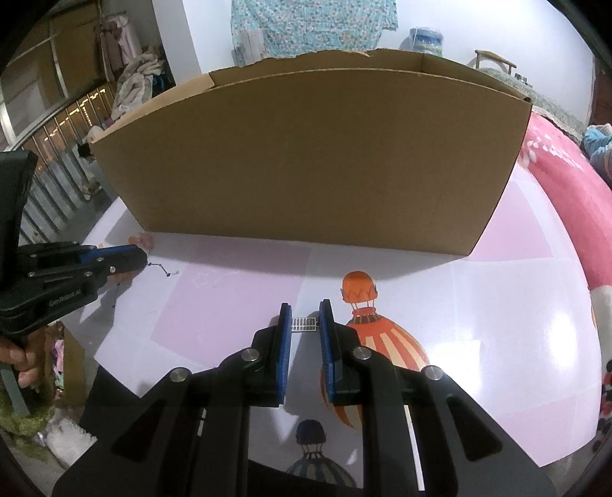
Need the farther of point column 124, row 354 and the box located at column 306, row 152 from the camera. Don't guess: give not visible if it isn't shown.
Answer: point column 124, row 354
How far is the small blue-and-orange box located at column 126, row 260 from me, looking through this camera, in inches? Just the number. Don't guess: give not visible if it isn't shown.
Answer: not visible
